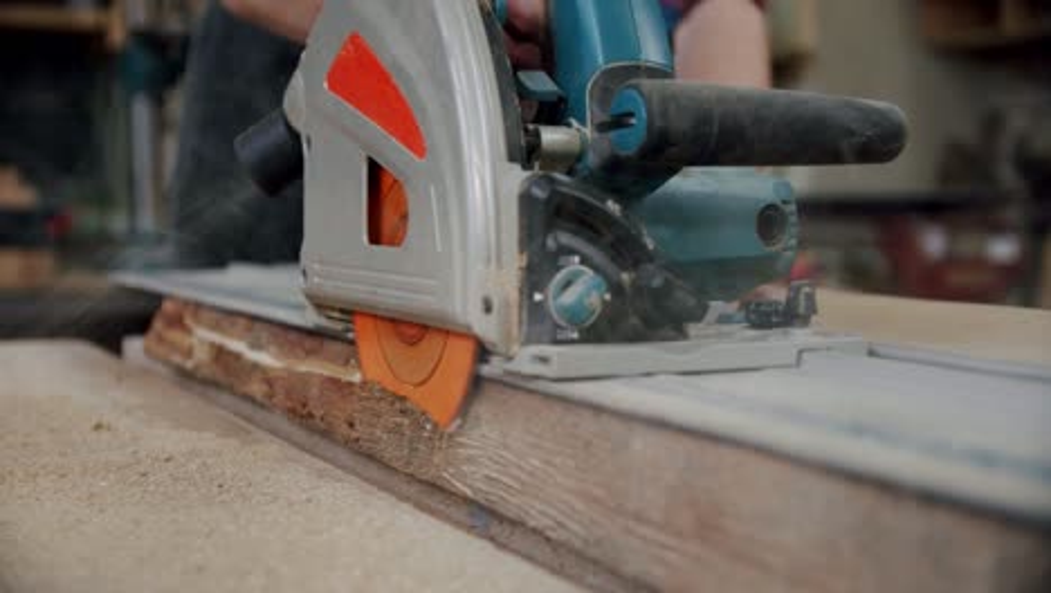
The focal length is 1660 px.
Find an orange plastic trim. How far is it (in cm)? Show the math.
Position in the image: (373, 93)
Opposite edges: (340, 50), (425, 158)
Size in the image = √((425 - 340)² + (158 - 50)²) = 137 px
Physical size ≈ 6.1 cm
Distance = focal length · physical size / size in the image = 1660 · 6.1 / 137 = 73.9 cm
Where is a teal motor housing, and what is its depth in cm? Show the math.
Position in the image: (724, 230)
Opposite edges: (632, 214), (798, 241)
Size in the image = √((798 - 632)² + (241 - 214)²) = 168 px
Physical size ≈ 7.8 cm
Distance = focal length · physical size / size in the image = 1660 · 7.8 / 168 = 77.1 cm
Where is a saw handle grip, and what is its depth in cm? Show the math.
Position in the image: (748, 126)
Opposite edges: (600, 124), (903, 133)
Size in the image = √((903 - 600)² + (133 - 124)²) = 303 px
Physical size ≈ 12.2 cm
Distance = focal length · physical size / size in the image = 1660 · 12.2 / 303 = 66.8 cm
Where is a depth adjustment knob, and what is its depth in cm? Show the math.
Position in the image: (578, 297)
Opposite edges: (562, 326), (589, 268)
Size in the image = √((589 - 562)² + (326 - 268)²) = 64 px
Physical size ≈ 2.6 cm
Distance = focal length · physical size / size in the image = 1660 · 2.6 / 64 = 67.4 cm
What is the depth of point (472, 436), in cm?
70.9
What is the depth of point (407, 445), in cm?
76.0
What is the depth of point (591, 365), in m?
0.665
